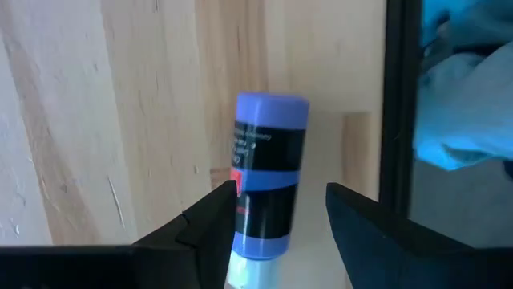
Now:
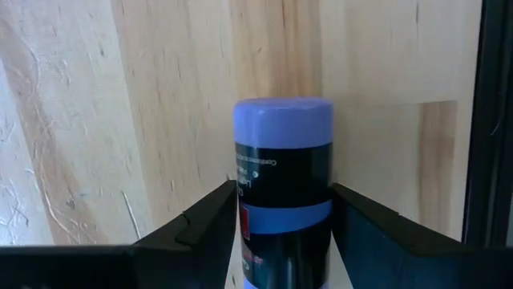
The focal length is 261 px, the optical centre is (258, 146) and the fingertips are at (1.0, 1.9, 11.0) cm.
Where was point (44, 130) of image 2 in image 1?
[43, 127]
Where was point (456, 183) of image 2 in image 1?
[370, 175]
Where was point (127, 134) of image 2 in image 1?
[112, 130]
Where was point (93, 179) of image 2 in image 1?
[83, 167]
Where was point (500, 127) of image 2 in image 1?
[403, 132]
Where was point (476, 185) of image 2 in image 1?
[386, 176]
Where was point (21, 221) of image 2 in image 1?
[19, 202]
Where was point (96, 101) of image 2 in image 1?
[89, 104]
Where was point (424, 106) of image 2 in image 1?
[346, 117]
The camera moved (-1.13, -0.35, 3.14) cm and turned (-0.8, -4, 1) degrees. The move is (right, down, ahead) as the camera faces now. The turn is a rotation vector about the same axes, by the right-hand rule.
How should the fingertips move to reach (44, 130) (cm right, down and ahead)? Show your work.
Match in image 1: (43, 127)
Lens distortion: small
With the camera's turn undone = (43, 127) rotated by (0.8, 4, -1) degrees = (71, 128)
Shift in x = 71 − 44 = 27 px
Pixels from centre = 71 − 258 = -187 px
Depth = (focal length × move right − pixels from centre × move ahead) / shift = (261 × (-1.13) − (-187) × 3.14) / 27 = (-294.93 − (-587.18)) / 27 = 292.25 / 27 = 10.8 cm
Right of the camera = (x − centre x) × depth / focal length = (44 − 258) × 10.8 / 261 = -8.9 cm
Down from the camera = (y − centre y) × depth / focal length = (130 − 146) × 10.8 / 261 = -0.7 cm
From the fingertips = (right, down, depth) − fingertips = (-8.9, -0.7, 10.8) − (1.0, 1.9, 11.0) = (-9.9, -2.6, -0.2) cm
Is that point where the fingertips would close? no
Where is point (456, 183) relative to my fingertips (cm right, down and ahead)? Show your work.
Match in image 1: (370, 175)
Lens distortion: small
With the camera's turn undone = (370, 175) rotated by (0.8, 4, -1) degrees = (393, 170)
Shift in x = 393 − 456 = -63 px
Pixels from centre = 393 − 258 = 135 px
Depth = (focal length × move right − pixels from centre × move ahead) / shift = (261 × (-1.13) − 135 × 3.14) / (-63) = (-294.93 − 423.9) / (-63) = -718.83 / (-63) = 11.4 cm
Right of the camera ≈ 8.8 cm
Down from the camera ≈ 1.6 cm
From the fingertips = (right, down, depth) − fingertips = (8.8, 1.6, 11.4) − (1.0, 1.9, 11.0) = (7.8, -0.3, 0.4) cm
Is that point where the fingertips would close? no
